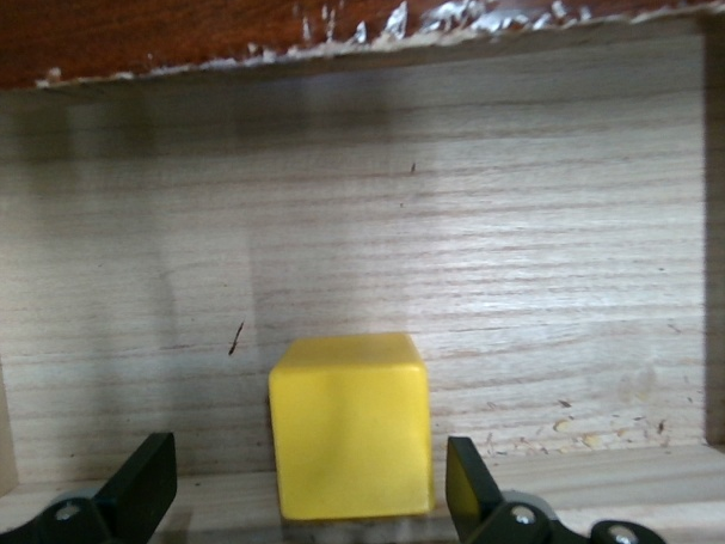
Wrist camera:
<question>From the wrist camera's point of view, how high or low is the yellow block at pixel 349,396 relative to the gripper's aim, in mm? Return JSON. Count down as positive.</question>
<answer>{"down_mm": -26}</answer>
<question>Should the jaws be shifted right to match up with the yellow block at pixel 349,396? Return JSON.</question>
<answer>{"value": true}</answer>
